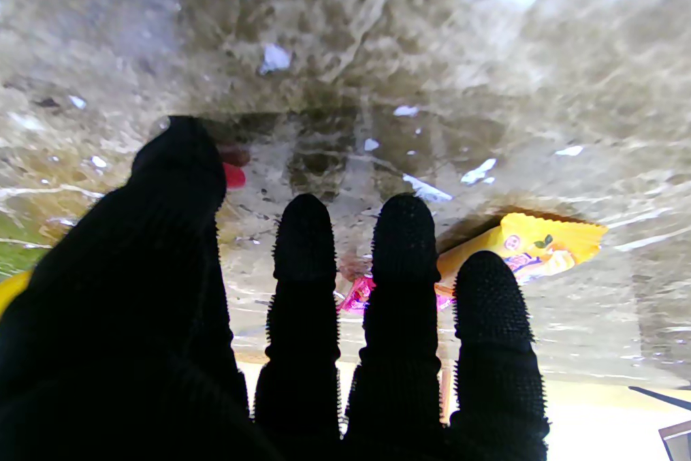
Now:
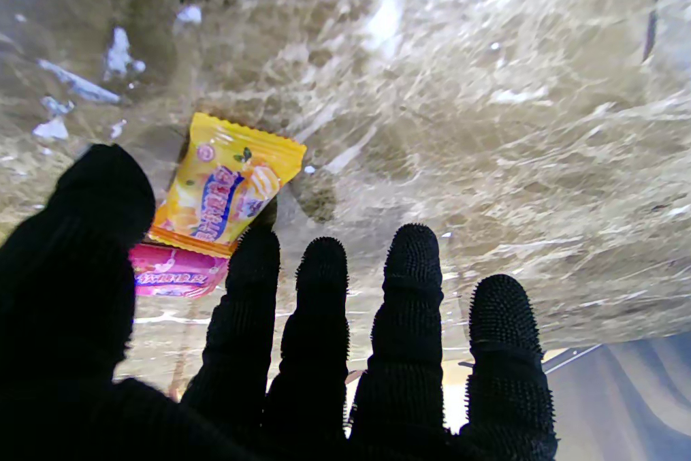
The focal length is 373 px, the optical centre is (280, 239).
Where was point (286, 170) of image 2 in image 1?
[584, 251]
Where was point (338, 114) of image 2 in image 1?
[664, 212]
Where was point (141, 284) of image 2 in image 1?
hidden
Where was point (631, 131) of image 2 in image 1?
out of view
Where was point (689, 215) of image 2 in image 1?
out of view
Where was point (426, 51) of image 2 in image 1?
out of view
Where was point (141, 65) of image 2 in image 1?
[487, 180]
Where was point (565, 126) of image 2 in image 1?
out of view
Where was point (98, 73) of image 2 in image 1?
[443, 185]
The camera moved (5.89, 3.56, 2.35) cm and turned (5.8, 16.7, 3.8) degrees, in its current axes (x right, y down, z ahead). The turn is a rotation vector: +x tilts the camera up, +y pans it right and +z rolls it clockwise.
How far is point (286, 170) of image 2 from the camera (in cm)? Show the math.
In image 1: (584, 251)
Lens distortion: small
With the camera's turn undone = (584, 251) rotated by (-5.8, -16.7, -3.8) degrees = (437, 270)
Disparity in x = 437 − 286 = 151 px
Pixels from centre = 437 − 280 = 157 px
Depth = (focal length × move right − pixels from centre × move ahead) ÷ disparity = (373 × 5.89 − 157 × 2.35) ÷ 151 = (2196.97 − 368.95) ÷ 151 = 1828.02 ÷ 151 = 12.1 cm
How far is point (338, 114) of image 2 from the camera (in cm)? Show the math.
In image 1: (664, 212)
Lens distortion: too large to triangulate
Depth ≈ 11.1 cm
